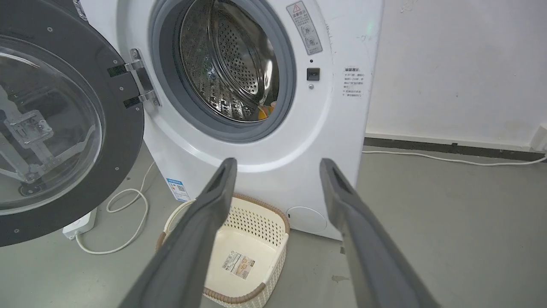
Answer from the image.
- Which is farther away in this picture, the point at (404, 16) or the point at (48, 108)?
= point at (404, 16)
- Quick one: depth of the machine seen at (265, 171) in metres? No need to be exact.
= 0.52
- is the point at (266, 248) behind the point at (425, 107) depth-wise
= No
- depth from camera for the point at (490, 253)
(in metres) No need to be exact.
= 0.53
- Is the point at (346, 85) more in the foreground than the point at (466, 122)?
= Yes
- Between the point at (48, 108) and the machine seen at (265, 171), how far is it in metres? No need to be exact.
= 0.45
